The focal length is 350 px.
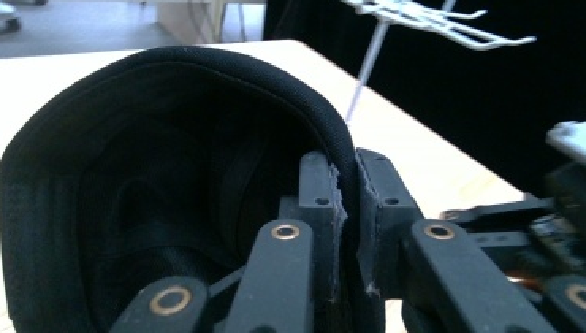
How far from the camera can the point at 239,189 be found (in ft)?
0.60

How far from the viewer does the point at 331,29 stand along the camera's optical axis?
1.09 m

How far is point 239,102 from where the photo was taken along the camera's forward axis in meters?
0.17

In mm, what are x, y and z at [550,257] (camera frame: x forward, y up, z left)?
(160, -44, -124)

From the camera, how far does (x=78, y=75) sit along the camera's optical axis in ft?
1.44

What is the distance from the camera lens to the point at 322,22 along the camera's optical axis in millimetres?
1118

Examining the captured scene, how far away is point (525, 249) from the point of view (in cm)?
16.8

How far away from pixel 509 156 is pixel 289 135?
110.6 cm

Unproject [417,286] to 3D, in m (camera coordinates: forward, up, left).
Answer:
(0.069, -0.024, -0.025)

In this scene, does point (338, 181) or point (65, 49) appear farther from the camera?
point (65, 49)

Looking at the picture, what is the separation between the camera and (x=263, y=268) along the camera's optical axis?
0.203ft

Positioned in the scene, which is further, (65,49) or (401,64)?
(65,49)

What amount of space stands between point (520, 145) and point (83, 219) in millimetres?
1165

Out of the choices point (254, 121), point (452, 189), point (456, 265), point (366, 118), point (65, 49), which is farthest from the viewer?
point (65, 49)

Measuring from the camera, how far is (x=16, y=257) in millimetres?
152

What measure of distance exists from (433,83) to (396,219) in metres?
1.07

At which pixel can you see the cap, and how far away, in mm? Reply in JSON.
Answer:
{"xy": [152, 176], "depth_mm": 187}

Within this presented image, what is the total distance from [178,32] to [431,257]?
6.692 feet
